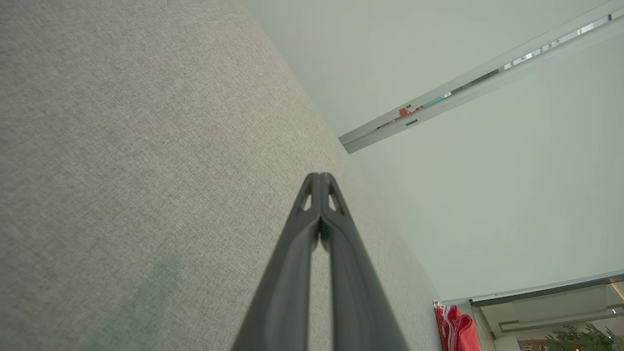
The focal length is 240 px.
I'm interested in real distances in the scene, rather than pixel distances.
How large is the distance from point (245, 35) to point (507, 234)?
3.636ft

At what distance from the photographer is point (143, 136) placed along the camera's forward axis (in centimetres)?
15.7

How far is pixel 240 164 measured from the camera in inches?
8.47

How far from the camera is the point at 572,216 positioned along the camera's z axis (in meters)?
0.784

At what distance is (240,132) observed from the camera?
230mm

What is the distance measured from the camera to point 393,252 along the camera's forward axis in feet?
1.471

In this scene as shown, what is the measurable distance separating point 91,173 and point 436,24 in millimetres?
730

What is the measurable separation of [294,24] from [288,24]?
1.7 centimetres

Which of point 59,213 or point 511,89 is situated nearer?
point 59,213

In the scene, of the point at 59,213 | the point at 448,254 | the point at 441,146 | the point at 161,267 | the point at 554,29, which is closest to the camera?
the point at 59,213

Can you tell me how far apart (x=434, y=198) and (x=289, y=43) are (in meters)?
0.720

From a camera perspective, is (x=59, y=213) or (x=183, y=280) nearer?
(x=59, y=213)

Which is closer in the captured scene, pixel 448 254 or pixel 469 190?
pixel 469 190

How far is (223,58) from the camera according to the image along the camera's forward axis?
256 millimetres

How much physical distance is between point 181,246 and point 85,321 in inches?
2.24

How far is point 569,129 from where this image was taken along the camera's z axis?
2.130 ft

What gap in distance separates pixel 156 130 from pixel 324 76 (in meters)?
0.614

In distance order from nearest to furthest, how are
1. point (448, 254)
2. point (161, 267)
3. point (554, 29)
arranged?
point (161, 267) < point (554, 29) < point (448, 254)

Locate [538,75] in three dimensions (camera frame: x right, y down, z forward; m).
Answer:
(0.602, -0.241, 0.599)

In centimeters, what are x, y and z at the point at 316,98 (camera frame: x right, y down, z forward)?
(1.4, -21.6, 74.7)

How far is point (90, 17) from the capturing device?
15.7cm

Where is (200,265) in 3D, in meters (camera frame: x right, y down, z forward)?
(-0.075, 0.067, 0.158)

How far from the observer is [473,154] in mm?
749
